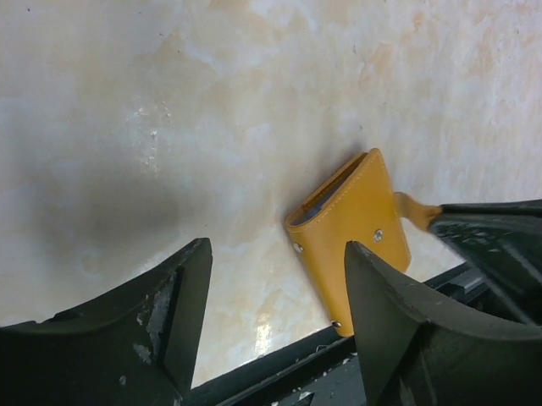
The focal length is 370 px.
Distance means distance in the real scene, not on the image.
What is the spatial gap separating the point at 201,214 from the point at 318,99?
0.090 meters

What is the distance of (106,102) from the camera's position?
0.417 ft

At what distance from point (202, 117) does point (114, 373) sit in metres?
0.111

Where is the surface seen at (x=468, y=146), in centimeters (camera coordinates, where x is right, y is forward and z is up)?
(18.8, 34.4, 5.4)

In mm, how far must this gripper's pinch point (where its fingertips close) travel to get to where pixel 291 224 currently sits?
46

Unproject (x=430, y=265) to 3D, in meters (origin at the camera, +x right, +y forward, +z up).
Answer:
(0.151, 0.344, -0.059)

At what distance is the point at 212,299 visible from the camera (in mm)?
177

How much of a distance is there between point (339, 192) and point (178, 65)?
0.344 ft

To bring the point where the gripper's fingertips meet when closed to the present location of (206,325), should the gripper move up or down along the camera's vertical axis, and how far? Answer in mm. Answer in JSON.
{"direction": "down", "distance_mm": 40}

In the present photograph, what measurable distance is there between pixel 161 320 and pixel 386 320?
5.5 centimetres

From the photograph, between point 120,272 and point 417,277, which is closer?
point 120,272

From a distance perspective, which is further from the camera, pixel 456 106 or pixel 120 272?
pixel 456 106

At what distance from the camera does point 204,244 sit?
0.139 meters

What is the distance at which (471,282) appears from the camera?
431mm

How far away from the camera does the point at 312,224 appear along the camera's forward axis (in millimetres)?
190

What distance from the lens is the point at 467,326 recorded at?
0.213 feet

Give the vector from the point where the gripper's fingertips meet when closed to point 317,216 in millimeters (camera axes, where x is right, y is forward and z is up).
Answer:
(22, 42, 12)

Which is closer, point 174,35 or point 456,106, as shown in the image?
point 174,35

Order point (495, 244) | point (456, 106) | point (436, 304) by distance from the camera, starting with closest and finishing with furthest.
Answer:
point (436, 304), point (495, 244), point (456, 106)

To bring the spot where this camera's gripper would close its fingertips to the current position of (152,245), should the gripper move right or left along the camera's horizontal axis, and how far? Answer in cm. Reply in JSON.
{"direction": "left", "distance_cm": 5.0}

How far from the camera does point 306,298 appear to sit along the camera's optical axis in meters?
0.227

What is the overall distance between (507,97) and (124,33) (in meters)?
0.409

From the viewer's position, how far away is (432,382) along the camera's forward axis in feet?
0.207

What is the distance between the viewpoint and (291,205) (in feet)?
0.655

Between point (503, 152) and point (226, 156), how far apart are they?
0.383m

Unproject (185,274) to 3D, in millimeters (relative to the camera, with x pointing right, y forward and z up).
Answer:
(-25, 108, -21)

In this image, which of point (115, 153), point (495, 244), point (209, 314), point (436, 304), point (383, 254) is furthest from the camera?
point (383, 254)
